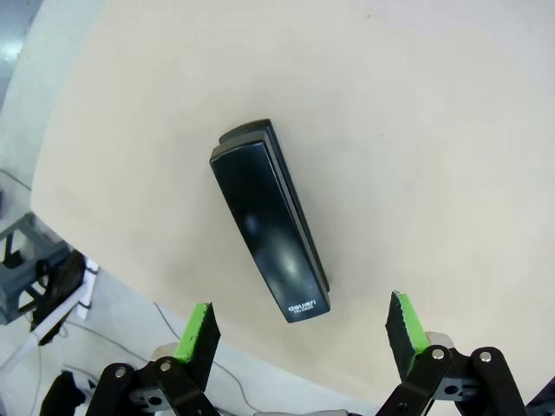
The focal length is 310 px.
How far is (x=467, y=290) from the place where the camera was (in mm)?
212

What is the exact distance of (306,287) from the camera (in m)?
0.170

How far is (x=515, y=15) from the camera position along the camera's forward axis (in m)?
0.149

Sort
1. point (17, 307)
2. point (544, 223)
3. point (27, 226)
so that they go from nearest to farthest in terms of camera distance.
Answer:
point (544, 223)
point (17, 307)
point (27, 226)

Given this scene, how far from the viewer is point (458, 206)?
193mm

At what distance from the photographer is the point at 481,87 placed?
16.9 centimetres

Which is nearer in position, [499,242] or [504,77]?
[504,77]

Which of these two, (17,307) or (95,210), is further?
(17,307)

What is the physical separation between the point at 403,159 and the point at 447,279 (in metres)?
0.099

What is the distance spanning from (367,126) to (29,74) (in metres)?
1.562

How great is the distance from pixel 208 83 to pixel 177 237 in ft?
0.340

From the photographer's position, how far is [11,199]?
1.204 meters

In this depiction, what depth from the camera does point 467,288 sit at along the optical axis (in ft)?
0.693

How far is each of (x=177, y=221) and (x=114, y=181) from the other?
54 millimetres

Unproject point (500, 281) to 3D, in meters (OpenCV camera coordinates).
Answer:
(0.183, 0.056, 0.209)

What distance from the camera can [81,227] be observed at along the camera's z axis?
210mm

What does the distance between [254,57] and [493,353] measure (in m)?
0.189

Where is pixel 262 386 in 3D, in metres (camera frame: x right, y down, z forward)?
(-0.075, 0.839, 1.368)

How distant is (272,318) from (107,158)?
16.5 cm

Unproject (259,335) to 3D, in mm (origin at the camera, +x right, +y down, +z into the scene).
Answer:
(-14, 94, 229)

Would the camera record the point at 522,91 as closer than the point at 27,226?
Yes

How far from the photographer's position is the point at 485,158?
182mm

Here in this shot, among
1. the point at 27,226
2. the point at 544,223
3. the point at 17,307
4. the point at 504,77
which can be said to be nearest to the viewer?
the point at 504,77
